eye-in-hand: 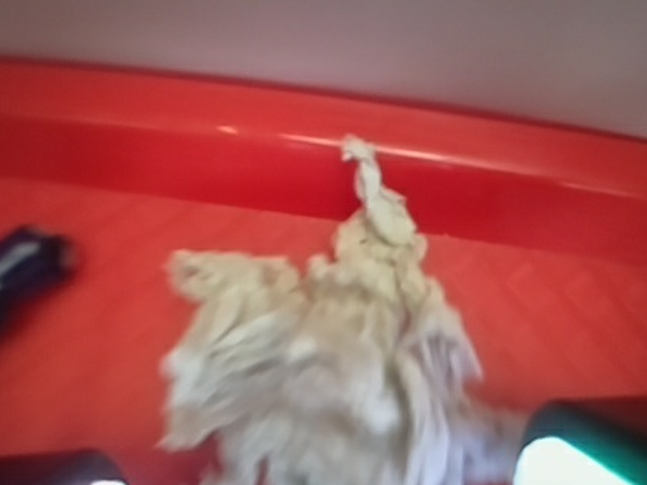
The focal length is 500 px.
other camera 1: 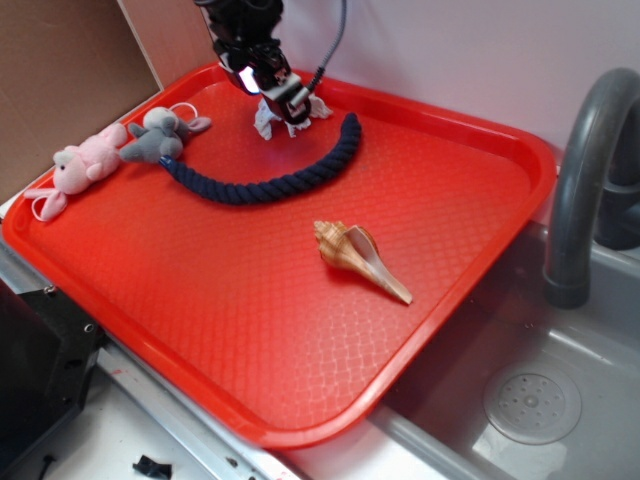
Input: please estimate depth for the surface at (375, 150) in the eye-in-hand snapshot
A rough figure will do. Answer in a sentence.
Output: Relative to the camera, the surface at (375, 150) in the eye-in-hand snapshot sits at a depth of 4 in.
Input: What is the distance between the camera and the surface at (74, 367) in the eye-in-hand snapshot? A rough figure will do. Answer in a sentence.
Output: The z-distance from the camera to the surface at (74, 367) in the eye-in-hand snapshot is 4 in.
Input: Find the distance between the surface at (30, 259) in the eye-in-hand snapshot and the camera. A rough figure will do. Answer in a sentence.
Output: The surface at (30, 259) in the eye-in-hand snapshot has a depth from the camera of 4 in.
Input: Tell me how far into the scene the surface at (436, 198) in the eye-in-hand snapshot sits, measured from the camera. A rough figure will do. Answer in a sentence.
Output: The surface at (436, 198) in the eye-in-hand snapshot appears at a camera distance of 4 in.
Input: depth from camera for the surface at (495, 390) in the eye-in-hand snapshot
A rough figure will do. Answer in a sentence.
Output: The surface at (495, 390) in the eye-in-hand snapshot sits 4 in from the camera.
